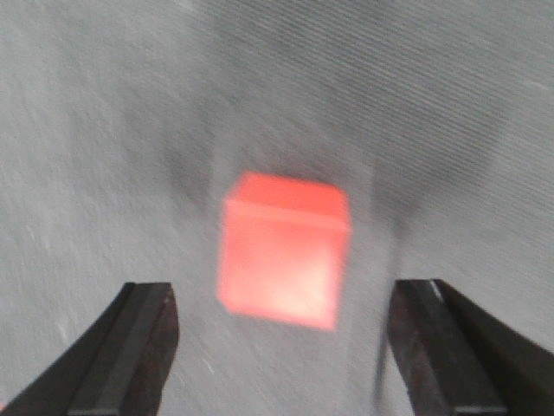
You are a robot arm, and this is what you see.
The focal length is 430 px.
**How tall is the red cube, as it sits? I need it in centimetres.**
Its top is 3.2 cm up.

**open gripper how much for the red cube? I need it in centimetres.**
I'd estimate 3.6 cm.

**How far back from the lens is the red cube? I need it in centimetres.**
Estimated at 12.2 cm.

